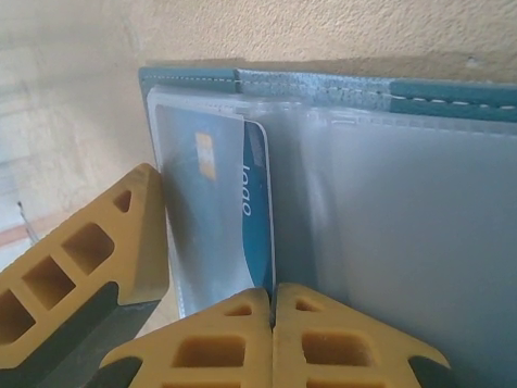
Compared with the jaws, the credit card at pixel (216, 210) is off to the left.
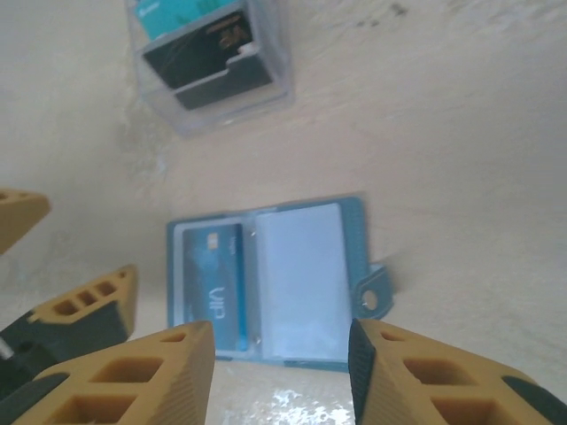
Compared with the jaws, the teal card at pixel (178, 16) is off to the left.
